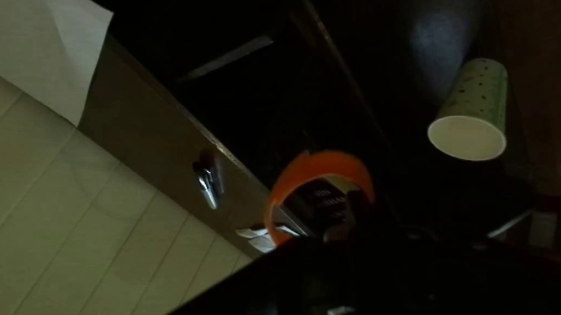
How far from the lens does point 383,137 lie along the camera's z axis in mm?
749

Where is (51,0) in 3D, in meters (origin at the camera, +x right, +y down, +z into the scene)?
(-0.195, -0.134, 0.354)

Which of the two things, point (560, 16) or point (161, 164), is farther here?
point (161, 164)

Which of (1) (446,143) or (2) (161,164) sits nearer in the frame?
(1) (446,143)

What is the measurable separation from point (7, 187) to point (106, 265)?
0.190 m

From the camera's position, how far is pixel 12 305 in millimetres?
572

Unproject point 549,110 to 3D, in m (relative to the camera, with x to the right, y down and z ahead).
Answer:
(0.366, -0.064, 0.532)

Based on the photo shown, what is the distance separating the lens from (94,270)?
2.147 ft

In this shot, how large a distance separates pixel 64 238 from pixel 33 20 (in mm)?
356

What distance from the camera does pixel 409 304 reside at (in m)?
0.088

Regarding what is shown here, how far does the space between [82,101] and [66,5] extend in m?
0.203

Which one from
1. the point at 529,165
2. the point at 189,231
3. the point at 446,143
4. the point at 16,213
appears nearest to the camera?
the point at 446,143

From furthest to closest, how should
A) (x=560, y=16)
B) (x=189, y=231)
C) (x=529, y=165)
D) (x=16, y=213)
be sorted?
(x=189, y=231) → (x=529, y=165) → (x=16, y=213) → (x=560, y=16)

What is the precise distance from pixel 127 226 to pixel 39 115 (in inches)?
8.85

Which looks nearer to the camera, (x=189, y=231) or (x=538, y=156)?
(x=538, y=156)

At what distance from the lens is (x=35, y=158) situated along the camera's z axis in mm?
609

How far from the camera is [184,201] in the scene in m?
0.742

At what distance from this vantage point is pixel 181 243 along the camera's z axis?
0.776 metres

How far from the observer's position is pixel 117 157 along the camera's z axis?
0.689 metres

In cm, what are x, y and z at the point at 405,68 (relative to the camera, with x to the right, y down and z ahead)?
(18.5, -13.1, 58.6)

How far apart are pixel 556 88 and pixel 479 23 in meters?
0.137

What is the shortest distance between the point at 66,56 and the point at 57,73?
0.066m

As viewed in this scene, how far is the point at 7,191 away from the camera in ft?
1.901
